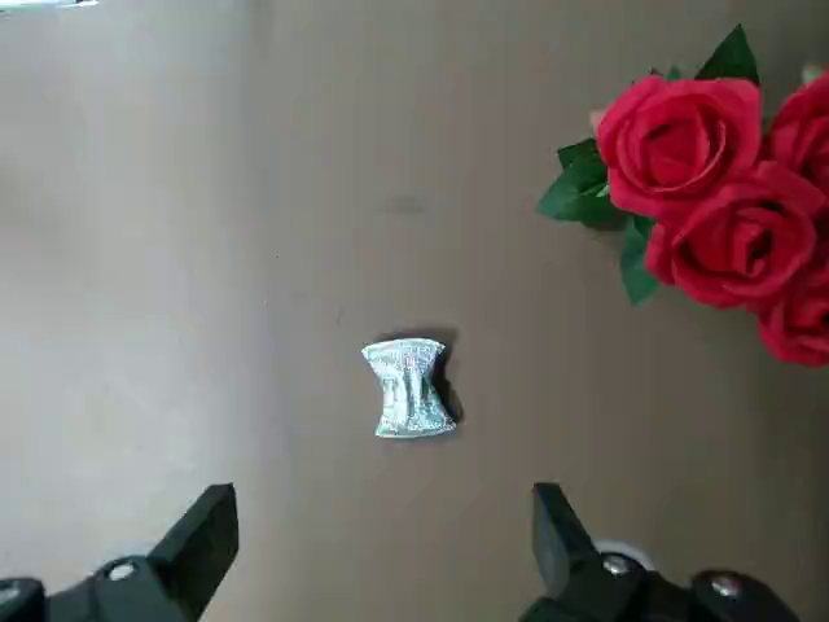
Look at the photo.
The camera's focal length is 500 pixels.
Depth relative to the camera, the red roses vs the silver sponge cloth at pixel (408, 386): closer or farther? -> closer
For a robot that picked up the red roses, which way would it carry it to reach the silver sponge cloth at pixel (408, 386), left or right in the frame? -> left
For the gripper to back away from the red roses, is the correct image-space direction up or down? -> down
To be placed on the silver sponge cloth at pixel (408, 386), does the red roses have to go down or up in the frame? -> down
